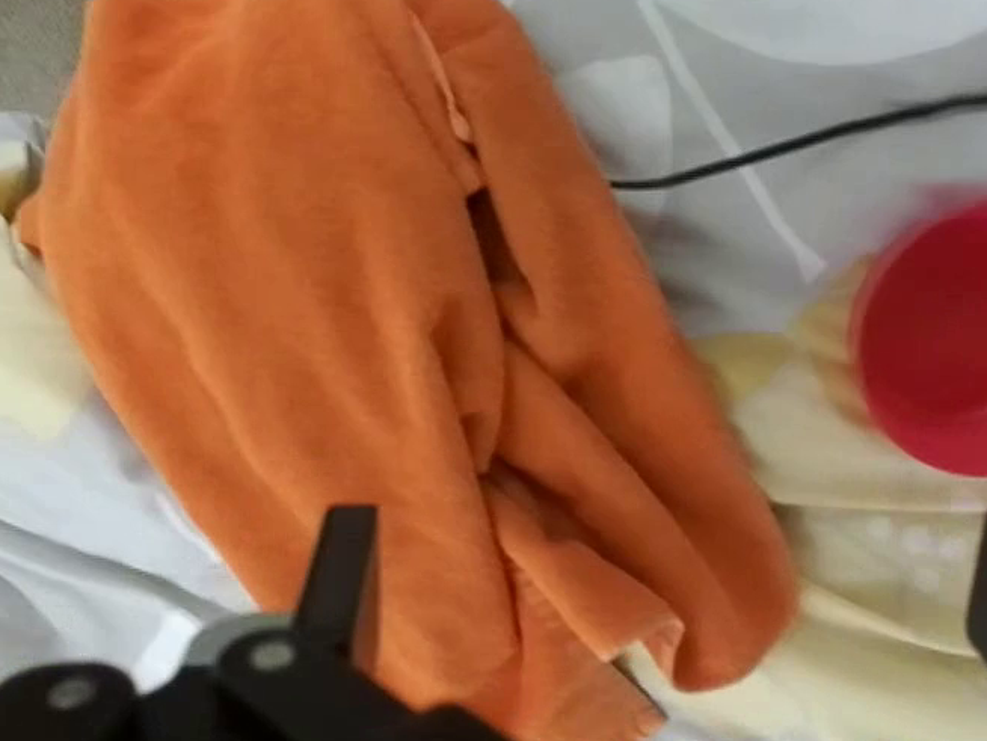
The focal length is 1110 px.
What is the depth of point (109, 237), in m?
0.520
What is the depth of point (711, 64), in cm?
48.8
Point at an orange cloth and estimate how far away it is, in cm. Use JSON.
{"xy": [325, 230], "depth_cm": 48.7}
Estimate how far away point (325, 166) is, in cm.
48.6
